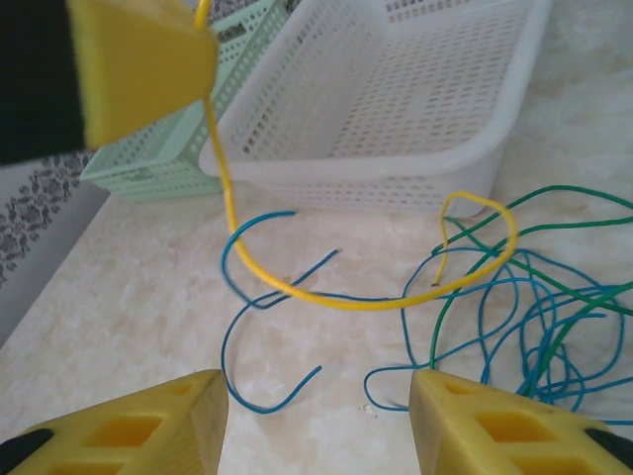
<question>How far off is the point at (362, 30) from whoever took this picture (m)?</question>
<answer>0.467 meters</answer>
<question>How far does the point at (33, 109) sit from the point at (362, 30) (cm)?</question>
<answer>46.4 centimeters</answer>
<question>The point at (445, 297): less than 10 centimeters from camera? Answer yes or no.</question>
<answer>no</answer>
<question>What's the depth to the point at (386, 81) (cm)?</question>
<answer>44.1 centimeters</answer>
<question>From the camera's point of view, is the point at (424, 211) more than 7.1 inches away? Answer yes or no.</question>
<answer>yes</answer>
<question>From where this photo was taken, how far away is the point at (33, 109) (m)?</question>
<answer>0.080 meters</answer>
